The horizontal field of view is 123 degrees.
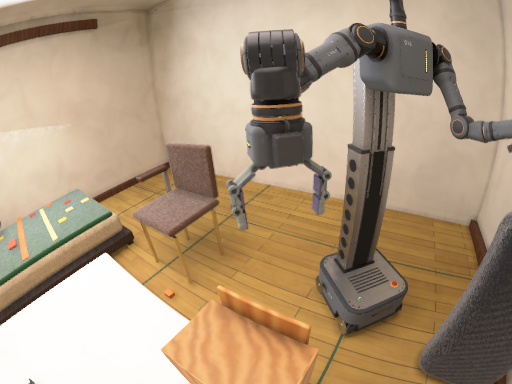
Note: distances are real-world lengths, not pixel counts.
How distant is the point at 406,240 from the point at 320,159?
3.867ft

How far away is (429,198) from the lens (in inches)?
74.18

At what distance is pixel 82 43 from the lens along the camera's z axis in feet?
7.015

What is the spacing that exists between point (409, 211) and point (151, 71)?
3981mm

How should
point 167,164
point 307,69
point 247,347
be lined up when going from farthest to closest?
point 167,164 → point 307,69 → point 247,347

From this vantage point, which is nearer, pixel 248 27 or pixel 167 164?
pixel 248 27

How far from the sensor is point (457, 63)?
1264 mm

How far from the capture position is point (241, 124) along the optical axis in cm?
276.5

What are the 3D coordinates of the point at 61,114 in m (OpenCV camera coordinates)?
(-2.459, -0.980, 2.212)

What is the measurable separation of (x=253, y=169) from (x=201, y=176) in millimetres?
1332

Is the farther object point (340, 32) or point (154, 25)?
point (154, 25)

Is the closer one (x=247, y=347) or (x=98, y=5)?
(x=247, y=347)

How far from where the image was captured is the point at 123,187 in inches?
125.06

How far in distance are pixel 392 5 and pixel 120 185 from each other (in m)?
3.605

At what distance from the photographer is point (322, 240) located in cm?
187.8

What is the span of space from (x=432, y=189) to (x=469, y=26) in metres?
1.544

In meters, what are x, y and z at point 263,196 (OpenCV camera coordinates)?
(0.083, 0.050, 2.659)

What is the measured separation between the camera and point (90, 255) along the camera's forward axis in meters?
1.638

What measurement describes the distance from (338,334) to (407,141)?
1694 mm

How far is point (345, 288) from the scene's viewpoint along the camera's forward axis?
111.9 cm

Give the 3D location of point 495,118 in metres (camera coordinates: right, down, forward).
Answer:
(2.030, -0.623, 1.228)

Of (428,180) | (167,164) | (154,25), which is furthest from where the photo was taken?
(167,164)

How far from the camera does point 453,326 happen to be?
611mm
